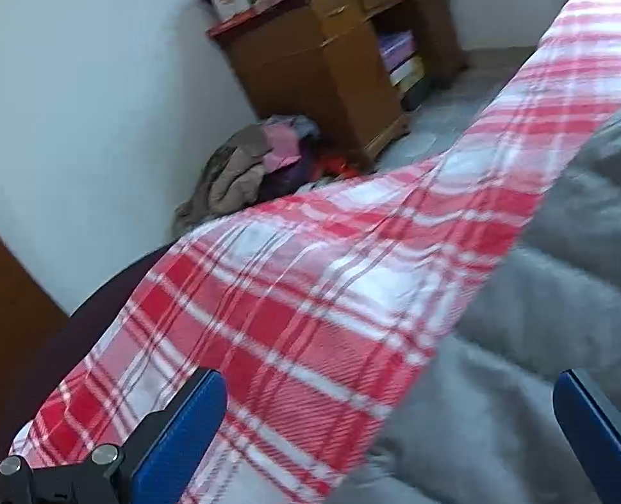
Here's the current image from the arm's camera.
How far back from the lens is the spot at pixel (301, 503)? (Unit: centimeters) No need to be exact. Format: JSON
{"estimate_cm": 17}
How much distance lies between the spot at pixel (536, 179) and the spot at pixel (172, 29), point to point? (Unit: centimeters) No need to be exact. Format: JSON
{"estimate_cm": 160}
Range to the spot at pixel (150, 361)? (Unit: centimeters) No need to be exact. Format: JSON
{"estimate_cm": 31}
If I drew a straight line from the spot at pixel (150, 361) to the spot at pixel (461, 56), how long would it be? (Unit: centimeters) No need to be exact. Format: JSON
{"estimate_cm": 222}
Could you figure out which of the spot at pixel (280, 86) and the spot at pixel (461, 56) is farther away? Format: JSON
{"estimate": "spot at pixel (461, 56)"}
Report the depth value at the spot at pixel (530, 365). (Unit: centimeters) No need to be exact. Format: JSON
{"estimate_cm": 15}
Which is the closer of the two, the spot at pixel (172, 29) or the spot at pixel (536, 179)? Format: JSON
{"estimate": "spot at pixel (536, 179)"}
